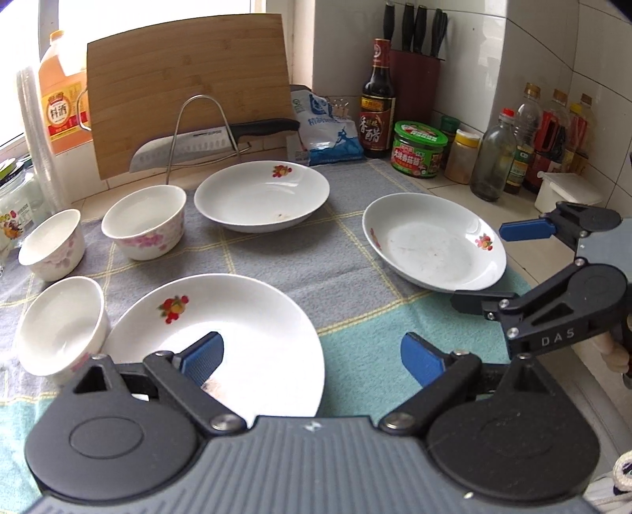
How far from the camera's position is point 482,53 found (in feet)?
1.242

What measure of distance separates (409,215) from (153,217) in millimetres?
344

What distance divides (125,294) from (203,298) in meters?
0.109

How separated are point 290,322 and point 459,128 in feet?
1.737

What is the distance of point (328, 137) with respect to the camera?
499mm

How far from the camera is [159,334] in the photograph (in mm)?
236

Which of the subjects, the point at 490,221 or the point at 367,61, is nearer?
the point at 490,221

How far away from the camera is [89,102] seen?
1.032ft

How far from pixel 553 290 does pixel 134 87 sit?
562 mm

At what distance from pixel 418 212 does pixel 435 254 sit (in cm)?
7.8

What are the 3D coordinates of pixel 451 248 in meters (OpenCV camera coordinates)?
(0.173, -0.019, 0.340)

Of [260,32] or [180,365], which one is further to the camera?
[260,32]

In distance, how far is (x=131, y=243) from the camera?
0.897 ft

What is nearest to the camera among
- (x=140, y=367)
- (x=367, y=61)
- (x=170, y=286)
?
(x=140, y=367)

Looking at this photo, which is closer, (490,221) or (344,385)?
(344,385)

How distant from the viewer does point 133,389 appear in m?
0.083

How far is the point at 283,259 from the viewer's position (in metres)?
0.328

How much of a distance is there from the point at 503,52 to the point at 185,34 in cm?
55.1

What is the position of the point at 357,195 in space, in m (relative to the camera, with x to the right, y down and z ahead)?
(0.068, -0.105, 0.440)

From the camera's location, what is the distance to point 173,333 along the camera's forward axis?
0.794 ft

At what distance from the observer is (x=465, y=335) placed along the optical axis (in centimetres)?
25.6

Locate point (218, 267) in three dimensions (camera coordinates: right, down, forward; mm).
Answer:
(-104, 3, 316)

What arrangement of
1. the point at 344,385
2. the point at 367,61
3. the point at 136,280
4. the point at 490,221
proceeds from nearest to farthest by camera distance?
the point at 344,385
the point at 136,280
the point at 490,221
the point at 367,61
